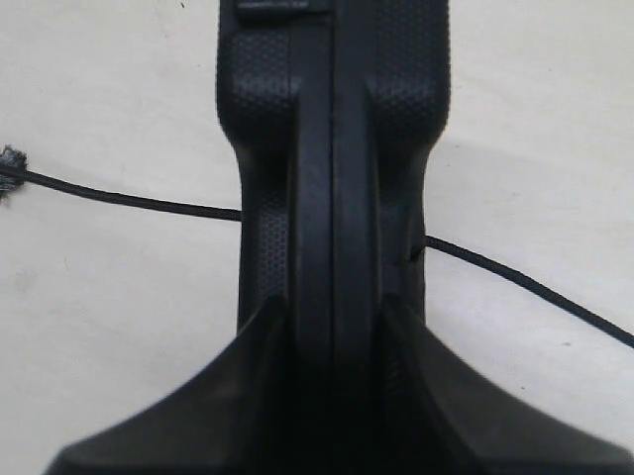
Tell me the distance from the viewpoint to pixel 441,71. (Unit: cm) 11.5 cm.
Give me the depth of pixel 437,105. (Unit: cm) 11.5 cm.
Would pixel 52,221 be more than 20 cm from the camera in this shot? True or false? True.
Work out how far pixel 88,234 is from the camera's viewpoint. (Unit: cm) 35.3 cm.
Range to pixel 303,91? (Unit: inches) 4.4 in.
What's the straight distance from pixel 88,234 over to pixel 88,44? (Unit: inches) 6.0 in.
